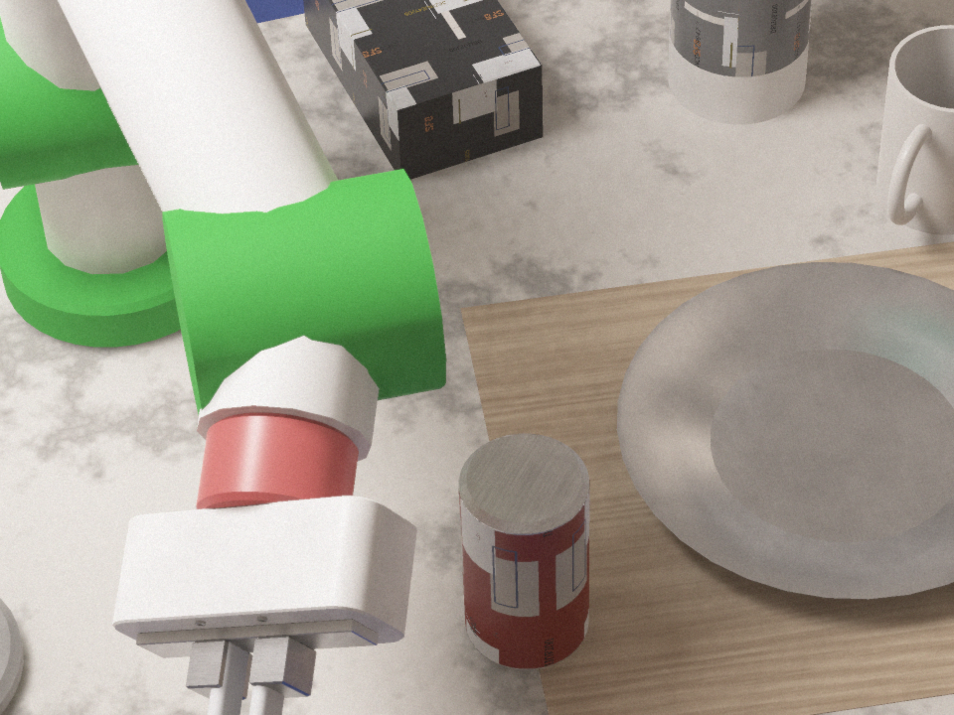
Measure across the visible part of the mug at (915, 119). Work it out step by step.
Physical span ≈ 11.8 cm
Opposite edges: (915, 33), (915, 228)
Apparent span = 228 - 33 = 195 px
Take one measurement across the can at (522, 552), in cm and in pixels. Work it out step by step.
Physical span ≈ 6.4 cm
Opposite edges: (462, 552), (588, 552)
Apparent span = 588 - 462 = 126 px
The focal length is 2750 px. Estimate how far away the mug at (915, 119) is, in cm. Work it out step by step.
Depth = focal length × physical span / apparent span = 2750 × 11.8 / 195 = 166.4 cm
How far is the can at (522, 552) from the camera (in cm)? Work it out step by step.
Depth = focal length × physical span / apparent span = 2750 × 6.4 / 126 = 139.7 cm
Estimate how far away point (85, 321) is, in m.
1.595
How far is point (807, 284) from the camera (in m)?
1.608
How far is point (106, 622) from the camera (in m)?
1.478
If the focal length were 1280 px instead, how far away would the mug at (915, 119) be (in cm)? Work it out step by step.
Depth = focal length × physical span / apparent span = 1280 × 11.8 / 195 = 77.5 cm
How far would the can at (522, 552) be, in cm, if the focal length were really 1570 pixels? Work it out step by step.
Depth = focal length × physical span / apparent span = 1570 × 6.4 / 126 = 79.7 cm
